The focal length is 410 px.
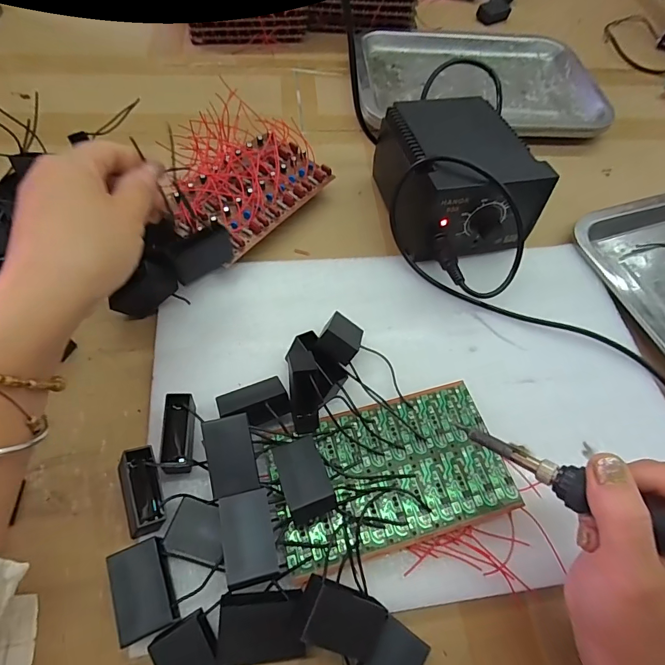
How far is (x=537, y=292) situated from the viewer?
416mm

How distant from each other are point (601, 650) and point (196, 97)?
63.0cm

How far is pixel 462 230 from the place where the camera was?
37.2 cm

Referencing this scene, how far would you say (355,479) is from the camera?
0.922 ft

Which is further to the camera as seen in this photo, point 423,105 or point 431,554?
point 423,105

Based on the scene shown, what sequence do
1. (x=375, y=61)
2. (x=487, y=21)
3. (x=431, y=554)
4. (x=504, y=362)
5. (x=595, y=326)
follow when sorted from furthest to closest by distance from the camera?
(x=487, y=21)
(x=375, y=61)
(x=595, y=326)
(x=504, y=362)
(x=431, y=554)

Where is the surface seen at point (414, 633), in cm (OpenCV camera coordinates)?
(5.0, 18.5, 25.3)

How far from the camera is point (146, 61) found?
57.2 cm

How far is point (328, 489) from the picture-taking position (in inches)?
9.88

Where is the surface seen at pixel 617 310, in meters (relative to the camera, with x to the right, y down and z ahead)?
(0.262, -0.021, 0.379)

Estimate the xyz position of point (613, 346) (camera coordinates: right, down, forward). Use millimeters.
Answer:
(243, 12, 358)

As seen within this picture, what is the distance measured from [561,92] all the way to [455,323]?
43.4 cm

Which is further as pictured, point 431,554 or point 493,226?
point 493,226

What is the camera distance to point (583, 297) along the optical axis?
15.58 inches

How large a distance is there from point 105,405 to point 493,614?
306mm

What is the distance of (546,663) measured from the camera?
0.832ft

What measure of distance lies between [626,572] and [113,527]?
0.962 ft

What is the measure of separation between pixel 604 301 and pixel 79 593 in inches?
18.58

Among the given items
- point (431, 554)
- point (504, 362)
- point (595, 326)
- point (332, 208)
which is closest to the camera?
point (431, 554)

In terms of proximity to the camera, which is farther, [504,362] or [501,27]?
[501,27]

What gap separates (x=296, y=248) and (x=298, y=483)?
0.763 feet

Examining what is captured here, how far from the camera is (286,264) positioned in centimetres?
38.2

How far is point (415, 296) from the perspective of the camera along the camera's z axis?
1.216 feet
